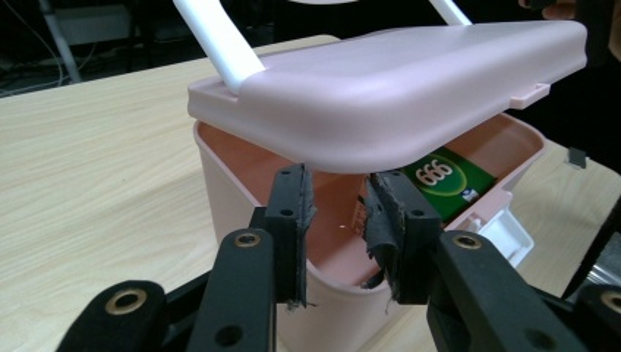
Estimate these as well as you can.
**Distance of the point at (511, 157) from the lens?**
25.4cm

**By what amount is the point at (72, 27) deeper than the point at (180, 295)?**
128.2cm

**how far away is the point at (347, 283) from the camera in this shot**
26.6cm

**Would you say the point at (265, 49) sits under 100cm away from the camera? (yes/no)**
Yes

